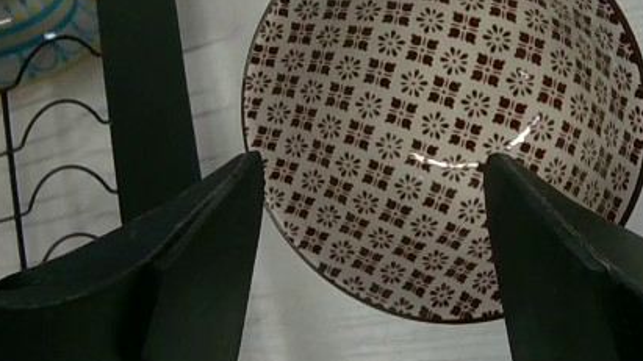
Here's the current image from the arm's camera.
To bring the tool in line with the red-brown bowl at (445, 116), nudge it right.
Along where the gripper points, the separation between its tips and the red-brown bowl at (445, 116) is 4.6 cm.
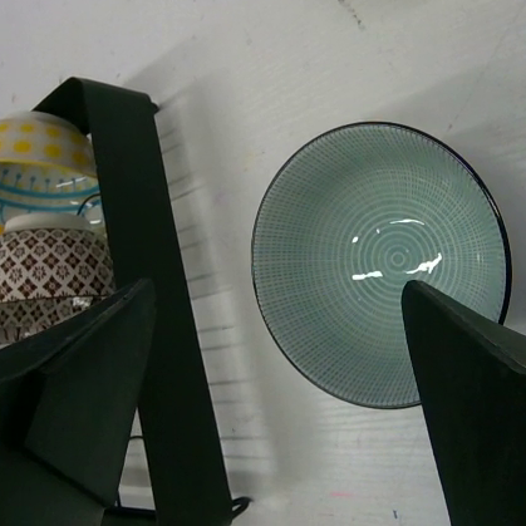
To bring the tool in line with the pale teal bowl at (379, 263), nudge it right.
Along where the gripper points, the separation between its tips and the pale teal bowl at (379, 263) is 6.4 cm.
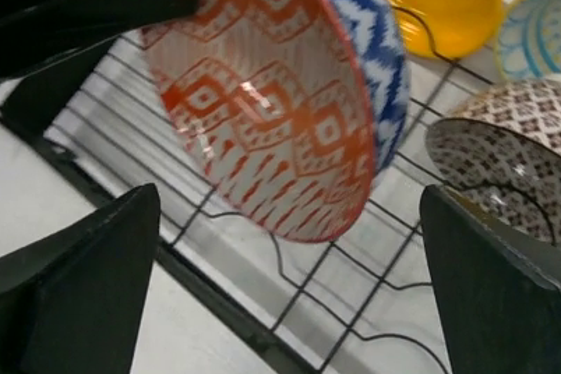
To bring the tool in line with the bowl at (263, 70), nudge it left.
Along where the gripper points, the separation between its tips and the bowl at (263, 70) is 8.5 cm.
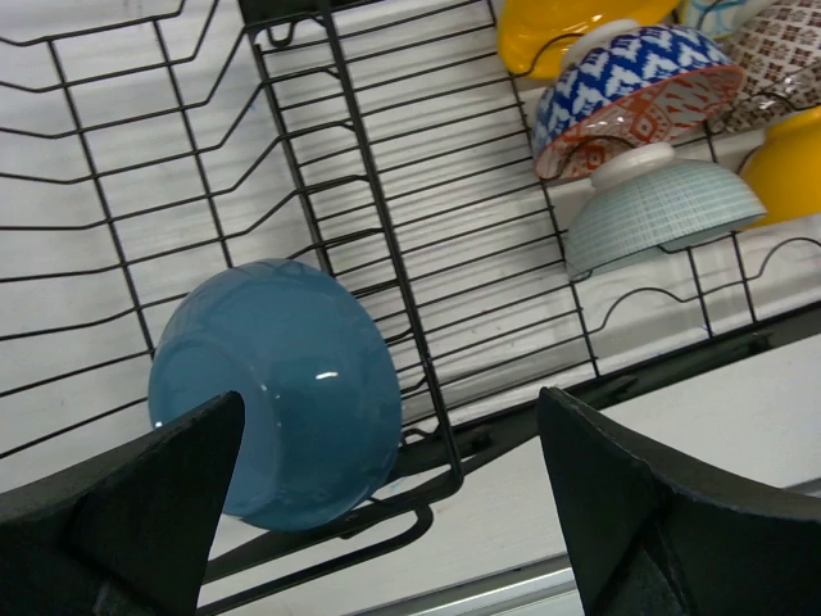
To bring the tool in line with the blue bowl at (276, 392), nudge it left.
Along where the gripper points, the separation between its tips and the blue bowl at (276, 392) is 1.3 cm.
